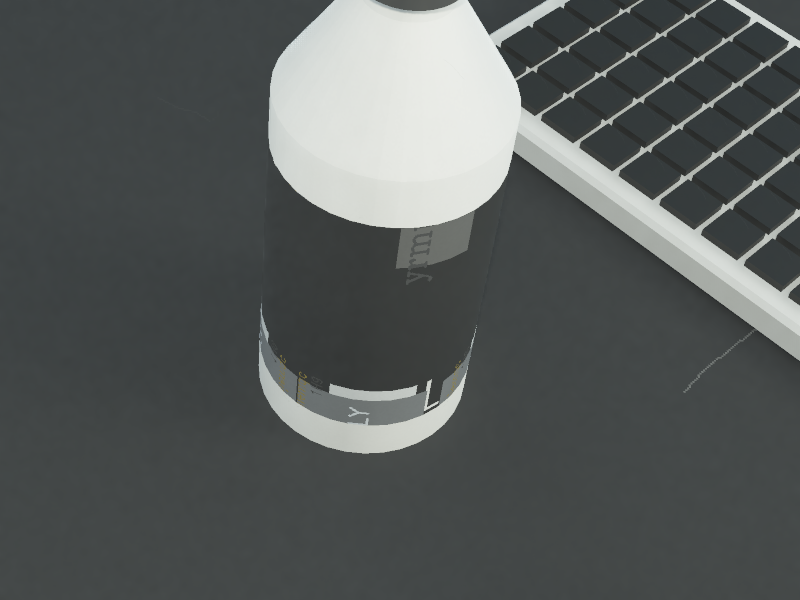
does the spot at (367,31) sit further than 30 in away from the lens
No.

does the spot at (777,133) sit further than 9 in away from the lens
Yes.

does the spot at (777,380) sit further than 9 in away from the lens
Yes.

